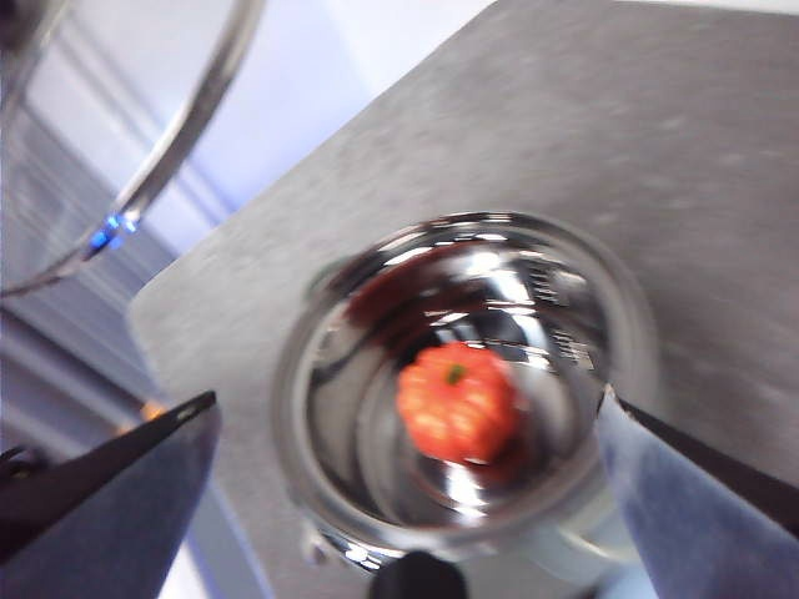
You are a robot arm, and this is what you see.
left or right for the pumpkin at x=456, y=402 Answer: right
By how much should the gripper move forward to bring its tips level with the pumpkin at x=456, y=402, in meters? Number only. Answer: 0.187
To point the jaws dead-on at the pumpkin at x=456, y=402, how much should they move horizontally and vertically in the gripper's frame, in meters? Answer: right: 0.030, down: 0.115
